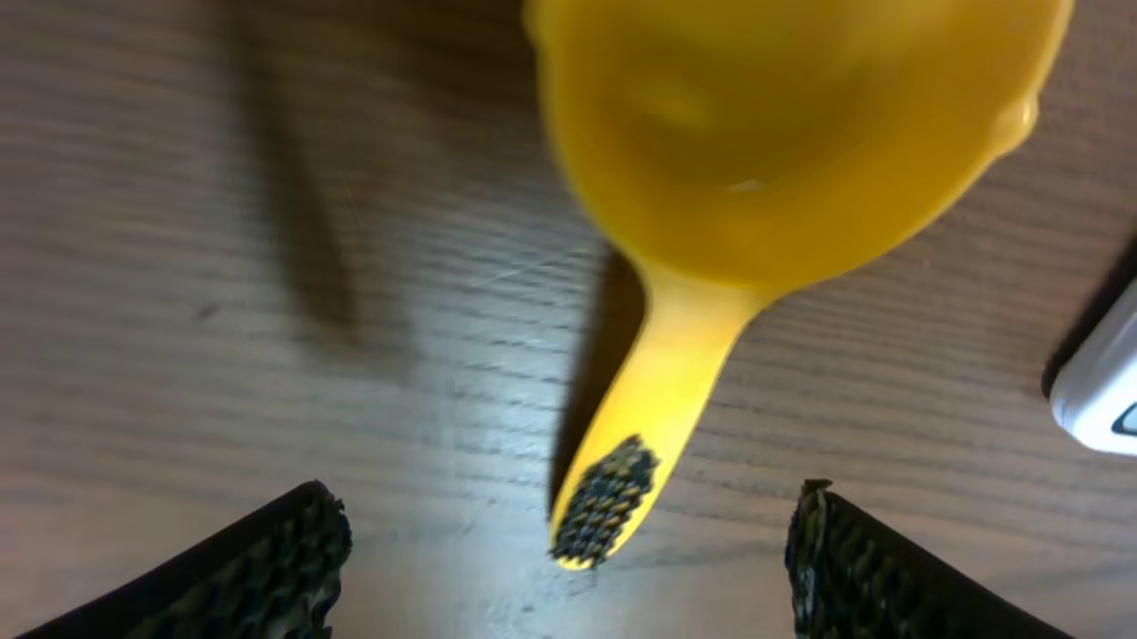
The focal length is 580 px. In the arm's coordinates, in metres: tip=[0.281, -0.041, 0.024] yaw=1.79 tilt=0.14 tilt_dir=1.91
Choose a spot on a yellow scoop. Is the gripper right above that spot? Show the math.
Yellow scoop: pixel (775, 126)
Spot straight below the gripper: (545, 399)
Gap right in the image ≈ 0.041 m
Gap up in the image ≈ 0.059 m
Image right, in the arm's axes = (cos(yaw), sin(yaw)) = (cos(1.79), sin(1.79)) = (-0.217, 0.976)
Image up, in the arm's axes = (-sin(yaw), cos(yaw)) = (-0.976, -0.217)
Move = gap right × image right + gap up × image up = 0.041 × (-0.217, 0.976) + 0.059 × (-0.976, -0.217) = (-0.066, 0.027) m
New position = tip + move = (0.281, -0.041) + (-0.066, 0.027) = (0.215, -0.014) m
Distance to move = √((-0.066)² + 0.027²) = 0.071 m
Lined up (within 0.02 m)? 0.071 ≥ 0.02, so no
